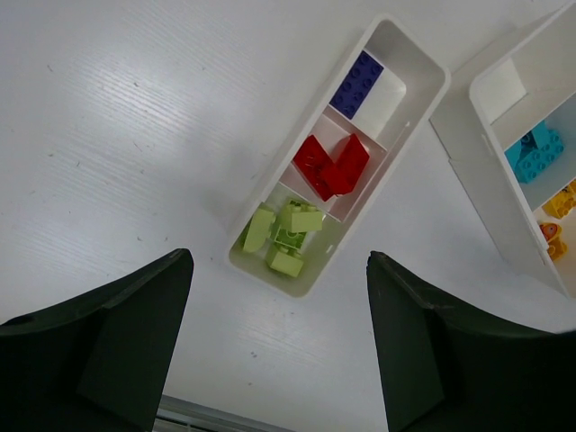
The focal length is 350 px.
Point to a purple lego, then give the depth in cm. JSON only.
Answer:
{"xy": [357, 83], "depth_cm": 36.4}

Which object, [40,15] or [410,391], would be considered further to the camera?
[40,15]

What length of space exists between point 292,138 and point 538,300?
1.467 ft

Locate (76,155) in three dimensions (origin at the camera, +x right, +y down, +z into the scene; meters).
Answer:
(-0.198, -0.060, 0.328)

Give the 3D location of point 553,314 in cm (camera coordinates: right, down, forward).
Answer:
(39.9, 14.3, 52.6)

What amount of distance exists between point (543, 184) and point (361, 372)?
12.70 inches

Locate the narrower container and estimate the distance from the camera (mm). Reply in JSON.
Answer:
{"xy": [416, 47], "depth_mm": 320}

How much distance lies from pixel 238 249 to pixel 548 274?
0.35 metres

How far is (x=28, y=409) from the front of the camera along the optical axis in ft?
0.21

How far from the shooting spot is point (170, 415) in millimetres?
411

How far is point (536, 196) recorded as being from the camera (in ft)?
1.34

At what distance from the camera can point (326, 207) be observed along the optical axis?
15.42 inches

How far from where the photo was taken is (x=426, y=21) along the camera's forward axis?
0.38 meters

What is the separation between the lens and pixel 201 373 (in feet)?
1.34

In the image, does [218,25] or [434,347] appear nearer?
[434,347]

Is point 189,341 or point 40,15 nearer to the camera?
point 40,15

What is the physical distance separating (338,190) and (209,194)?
132 millimetres

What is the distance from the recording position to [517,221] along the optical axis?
379mm

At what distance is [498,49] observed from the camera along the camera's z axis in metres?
0.34
